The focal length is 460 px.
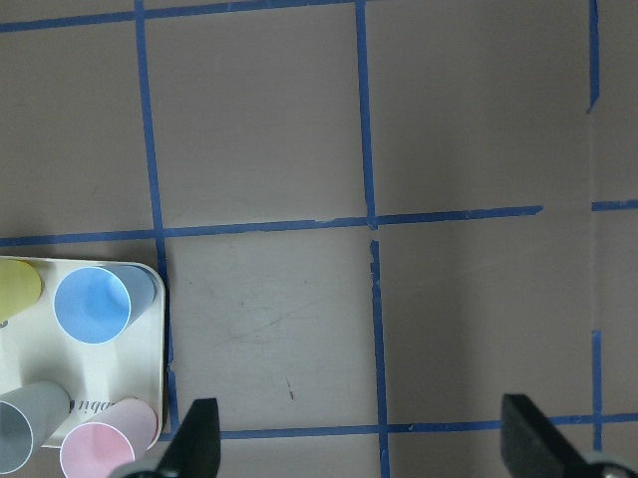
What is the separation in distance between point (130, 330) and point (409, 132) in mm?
382

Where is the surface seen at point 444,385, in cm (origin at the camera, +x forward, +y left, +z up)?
(52.2, -13.8, -16.4)

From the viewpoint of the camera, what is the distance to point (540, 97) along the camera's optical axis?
0.49 m

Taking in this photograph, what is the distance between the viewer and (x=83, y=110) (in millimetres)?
510

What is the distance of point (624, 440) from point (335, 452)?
327 millimetres

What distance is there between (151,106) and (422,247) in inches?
13.24

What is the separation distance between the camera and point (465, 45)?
49.0cm

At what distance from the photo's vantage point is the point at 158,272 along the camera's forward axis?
52.3cm

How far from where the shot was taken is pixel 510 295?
0.51 m

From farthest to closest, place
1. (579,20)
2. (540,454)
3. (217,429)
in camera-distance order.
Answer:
(579,20) → (217,429) → (540,454)

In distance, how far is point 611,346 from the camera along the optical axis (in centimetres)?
51.1

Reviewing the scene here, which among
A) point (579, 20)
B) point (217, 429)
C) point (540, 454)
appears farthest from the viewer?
point (579, 20)

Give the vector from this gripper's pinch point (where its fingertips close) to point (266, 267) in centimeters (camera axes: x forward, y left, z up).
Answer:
(35.8, 7.4, 2.8)

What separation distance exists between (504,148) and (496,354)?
0.23m

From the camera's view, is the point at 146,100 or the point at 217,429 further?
the point at 146,100

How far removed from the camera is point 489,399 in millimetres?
521

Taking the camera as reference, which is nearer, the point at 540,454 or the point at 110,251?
the point at 540,454

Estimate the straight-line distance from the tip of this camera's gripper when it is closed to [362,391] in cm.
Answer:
38.4

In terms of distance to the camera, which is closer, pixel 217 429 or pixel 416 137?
pixel 217 429

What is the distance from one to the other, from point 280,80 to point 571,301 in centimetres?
40.0

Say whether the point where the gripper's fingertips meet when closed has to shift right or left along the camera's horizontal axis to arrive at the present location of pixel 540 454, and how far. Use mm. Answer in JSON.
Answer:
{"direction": "right", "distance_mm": 44}

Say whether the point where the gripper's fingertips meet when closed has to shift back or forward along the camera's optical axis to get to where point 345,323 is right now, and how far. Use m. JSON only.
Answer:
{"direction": "forward", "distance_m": 0.360}

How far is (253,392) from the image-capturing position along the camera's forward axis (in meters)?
0.53

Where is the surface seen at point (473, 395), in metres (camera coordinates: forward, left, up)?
(0.521, -0.171, -0.175)

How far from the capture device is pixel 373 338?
52.0 cm

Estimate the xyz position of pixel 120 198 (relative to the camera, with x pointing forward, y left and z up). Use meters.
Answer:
(0.518, 0.226, 0.047)

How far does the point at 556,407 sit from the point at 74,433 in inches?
20.24
